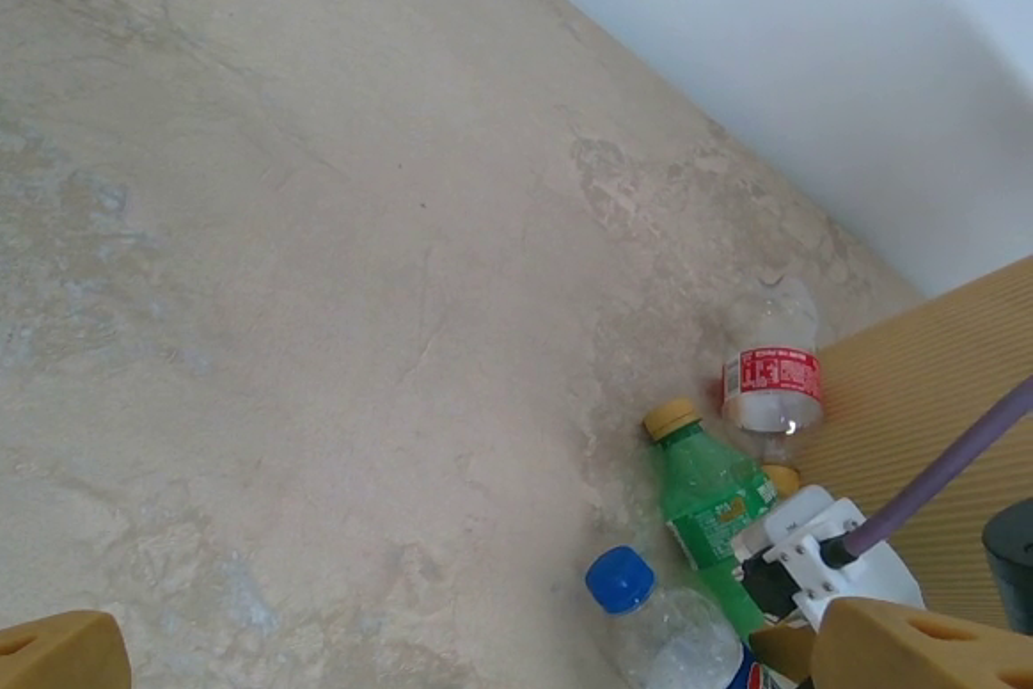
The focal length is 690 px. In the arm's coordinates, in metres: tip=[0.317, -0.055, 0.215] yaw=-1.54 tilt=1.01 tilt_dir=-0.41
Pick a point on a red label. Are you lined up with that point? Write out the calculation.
Red label: at (774, 368)
Where the gripper would land if it went straight down: (150, 667)
Error right in the picture ≈ 0.333 m
Error up in the picture ≈ 0.182 m
Picture right, in the arm's axes = (cos(yaw), sin(yaw)) = (cos(-1.54), sin(-1.54)) = (0.031, -1.000)
Picture up, in the arm's axes = (-sin(yaw), cos(yaw)) = (1.000, 0.031)
Move = error right * picture right + error up * picture up = 0.333 * (0.031, -1.000) + 0.182 * (1.000, 0.031) = (0.192, -0.327) m
New position = tip + move = (0.317, -0.055) + (0.192, -0.327) = (0.509, -0.382) m
Length of the move = sqrt(0.192^2 + (-0.327)^2) = 0.379 m
Lined up (within 0.02 m)? 0.379 >= 0.02, so no
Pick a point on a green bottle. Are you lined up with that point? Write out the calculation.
Green bottle: at (716, 489)
Where the gripper would land if it went straight down: (150, 667)
Error right in the picture ≈ 0.273 m
Error up in the picture ≈ 0.098 m
Picture right, in the arm's axes = (cos(yaw), sin(yaw)) = (cos(-1.54), sin(-1.54)) = (0.031, -1.000)
Picture up, in the arm's axes = (-sin(yaw), cos(yaw)) = (1.000, 0.031)
Move = error right * picture right + error up * picture up = 0.273 * (0.031, -1.000) + 0.098 * (1.000, 0.031) = (0.106, -0.270) m
New position = tip + move = (0.317, -0.055) + (0.106, -0.270) = (0.423, -0.325) m
Length of the move = sqrt(0.106^2 + (-0.270)^2) = 0.290 m
Lined up (within 0.02 m)? 0.290 >= 0.02, so no
